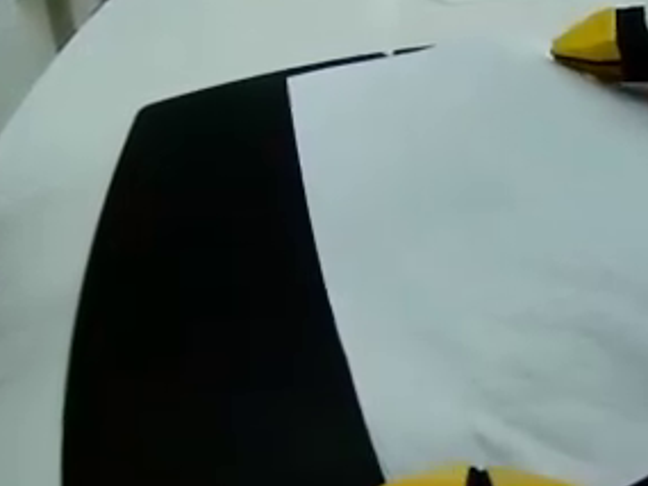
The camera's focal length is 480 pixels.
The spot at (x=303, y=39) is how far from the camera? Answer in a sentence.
Measured from the camera, the spot at (x=303, y=39) is 371 millimeters away.
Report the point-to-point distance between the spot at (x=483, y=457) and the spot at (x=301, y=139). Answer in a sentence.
A straight line from the spot at (x=483, y=457) to the spot at (x=301, y=139) would be 184 millimeters long.
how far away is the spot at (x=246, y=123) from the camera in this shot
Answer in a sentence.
From the lens, the spot at (x=246, y=123) is about 276 millimeters away.
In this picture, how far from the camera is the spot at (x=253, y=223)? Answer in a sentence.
The distance from the camera to the spot at (x=253, y=223) is 208 millimeters.
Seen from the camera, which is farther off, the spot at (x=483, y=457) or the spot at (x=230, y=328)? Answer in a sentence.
Between the spot at (x=483, y=457) and the spot at (x=230, y=328), the object deeper in the scene is the spot at (x=230, y=328).
